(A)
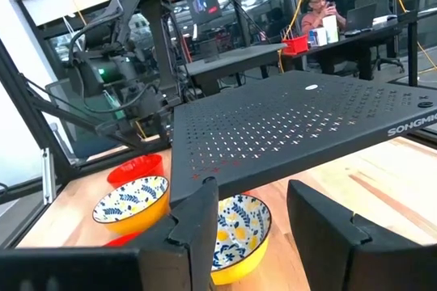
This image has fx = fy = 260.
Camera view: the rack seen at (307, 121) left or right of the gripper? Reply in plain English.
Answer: Relative to the gripper, the rack seen at (307, 121) is on the right.
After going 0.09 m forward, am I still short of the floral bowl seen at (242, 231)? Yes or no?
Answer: yes
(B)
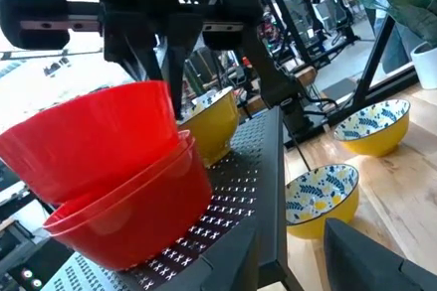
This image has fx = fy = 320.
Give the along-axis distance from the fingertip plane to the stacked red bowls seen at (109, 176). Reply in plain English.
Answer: For the fingertips to be even with the stacked red bowls seen at (109, 176), the arm must advance 0.076 m.
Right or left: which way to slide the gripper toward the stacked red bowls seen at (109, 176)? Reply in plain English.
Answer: The stacked red bowls seen at (109, 176) is positioned to the gripper's left.
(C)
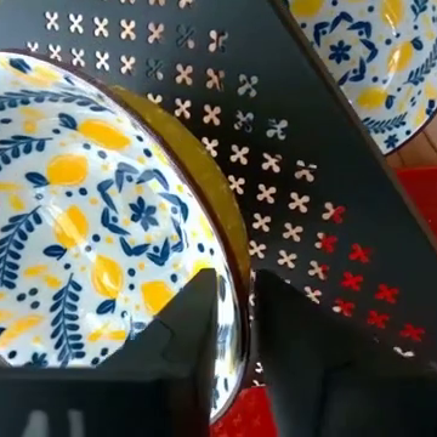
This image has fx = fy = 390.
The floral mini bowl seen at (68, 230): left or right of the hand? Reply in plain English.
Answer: From the hand's current position, the floral mini bowl seen at (68, 230) is to the left.
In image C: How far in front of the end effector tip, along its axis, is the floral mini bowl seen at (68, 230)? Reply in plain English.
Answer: The approach-axis offset between the TCP and the floral mini bowl seen at (68, 230) is 0.060 m.
